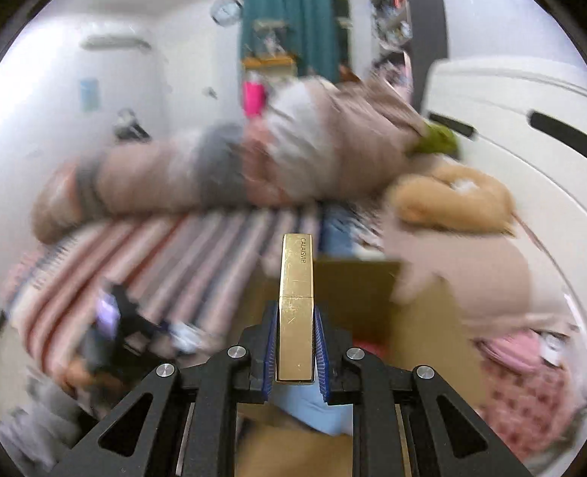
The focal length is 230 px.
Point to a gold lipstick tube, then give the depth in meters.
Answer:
(296, 305), 0.118 meters

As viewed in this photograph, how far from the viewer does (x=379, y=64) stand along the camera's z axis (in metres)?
1.891

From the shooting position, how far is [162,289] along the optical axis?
0.431 meters

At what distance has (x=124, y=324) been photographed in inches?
7.96

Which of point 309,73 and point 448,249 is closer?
point 448,249

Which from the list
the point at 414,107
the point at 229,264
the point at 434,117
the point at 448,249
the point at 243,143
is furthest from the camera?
the point at 414,107

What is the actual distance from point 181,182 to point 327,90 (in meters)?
0.492

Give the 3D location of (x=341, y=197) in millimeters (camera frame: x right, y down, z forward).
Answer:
(144, -125, 685)

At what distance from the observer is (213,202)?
683mm

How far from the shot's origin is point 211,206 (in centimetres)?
71.2

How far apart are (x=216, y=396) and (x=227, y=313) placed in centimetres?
35.5

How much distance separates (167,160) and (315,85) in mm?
488

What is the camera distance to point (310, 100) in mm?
522

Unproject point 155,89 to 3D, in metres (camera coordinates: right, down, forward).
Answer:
(-2.022, -2.232, 2.466)

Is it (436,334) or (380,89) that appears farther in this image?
(380,89)

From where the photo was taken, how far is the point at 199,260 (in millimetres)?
511

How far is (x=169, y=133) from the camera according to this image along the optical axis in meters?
3.036

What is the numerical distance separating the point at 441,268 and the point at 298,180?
0.419 m
